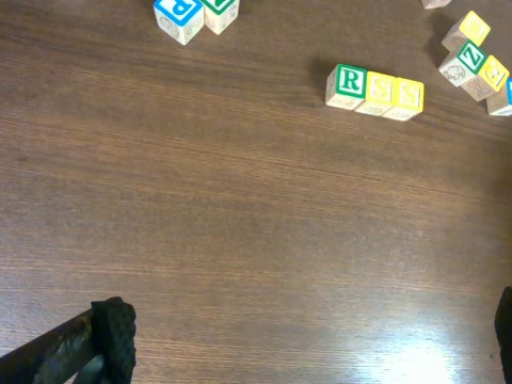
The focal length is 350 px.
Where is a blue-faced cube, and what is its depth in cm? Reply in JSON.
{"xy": [177, 16], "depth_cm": 28.9}
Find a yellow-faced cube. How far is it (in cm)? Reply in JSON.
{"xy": [409, 90], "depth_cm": 33.8}
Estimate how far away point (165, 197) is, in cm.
29.8
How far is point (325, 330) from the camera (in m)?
0.32
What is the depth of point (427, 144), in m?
0.37
